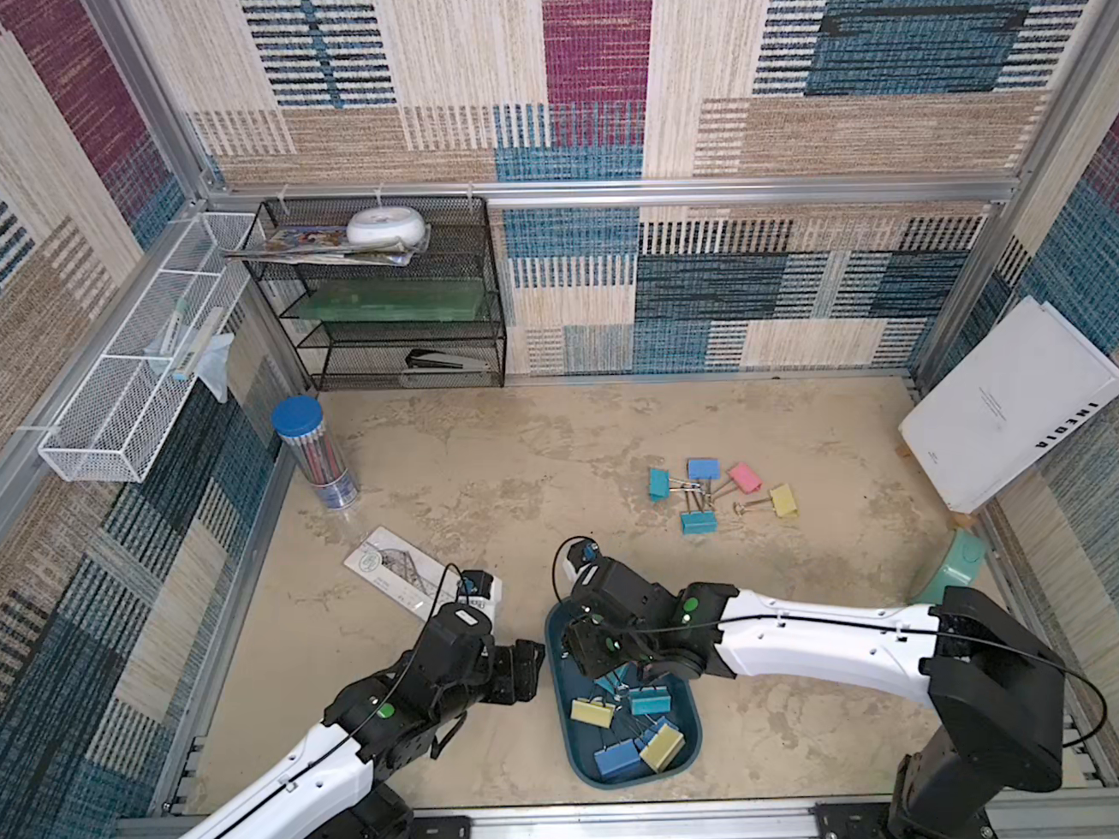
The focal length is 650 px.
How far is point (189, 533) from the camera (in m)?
0.92
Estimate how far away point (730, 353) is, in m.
1.24
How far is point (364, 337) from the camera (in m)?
1.17
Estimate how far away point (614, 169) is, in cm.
95.1
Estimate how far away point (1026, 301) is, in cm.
89.1
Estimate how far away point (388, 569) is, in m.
0.97
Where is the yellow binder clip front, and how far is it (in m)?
(659, 752), 0.789 m
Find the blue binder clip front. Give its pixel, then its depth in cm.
(616, 758), 80.3 cm
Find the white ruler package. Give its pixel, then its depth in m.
(412, 574), 0.975 m
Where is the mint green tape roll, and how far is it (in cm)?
(967, 550), 84.9 cm
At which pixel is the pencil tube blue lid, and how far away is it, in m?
(298, 422), 0.908 m
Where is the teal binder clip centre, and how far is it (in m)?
(690, 524), 1.019 m
